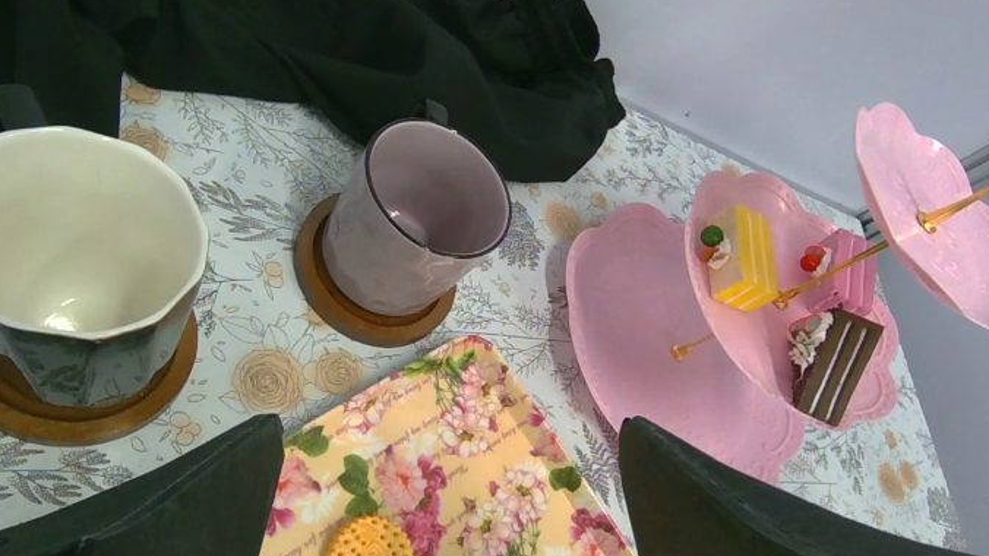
What is the lateral distance, with direction, from the gripper tips to the yellow cake located at column 739, row 268? Answer: right: 7 inches
How far must I translate sideways so my jaws align with the pink cake located at column 847, row 290? Answer: right: 10 inches
Question for the scene: gripper goes 3.8 inches ahead in its facing direction — is the cream-lined dark mug located at column 417, row 248 still beyond it? (yes/no) Answer: yes
Is the cream-lined dark mug located at column 417, row 248 right of the gripper or left of it? Answer: left
How far must the end effector move forward until its tips are level with the pink cake located at column 847, row 290? Answer: around 9 inches
Would moving the gripper 5.5 inches in its pointing direction leave it still before the yellow cake located at column 739, row 268? (yes/no) Answer: yes
